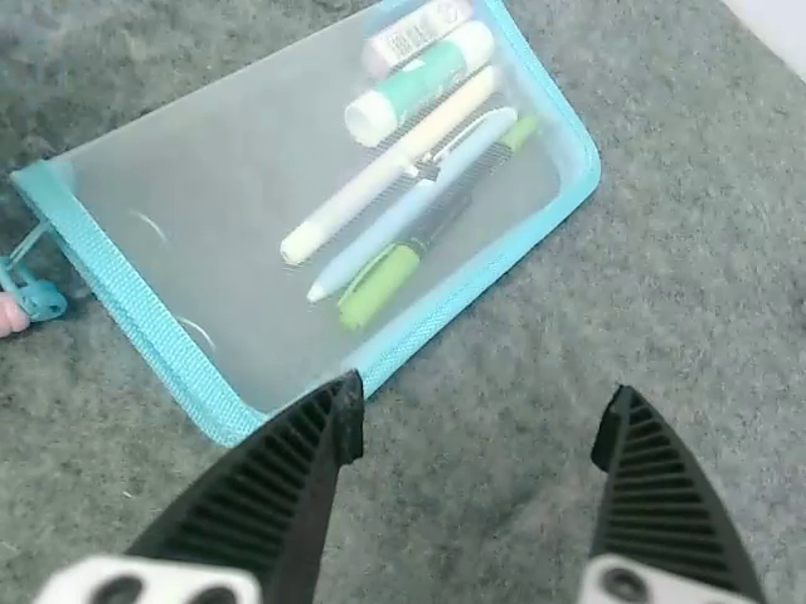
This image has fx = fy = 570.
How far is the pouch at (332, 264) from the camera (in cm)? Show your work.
Real size ≈ 14.0 cm
Opposite edges: (241, 70), (386, 379)
Apparent size = √((386 - 241)² + (379 - 70)²) = 341 px
Distance from the camera = focal length × real size / apparent size = 570 × 14.0 / 341 = 23.4 cm
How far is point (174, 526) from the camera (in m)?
0.080
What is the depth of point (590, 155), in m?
0.290
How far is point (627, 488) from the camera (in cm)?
9.4
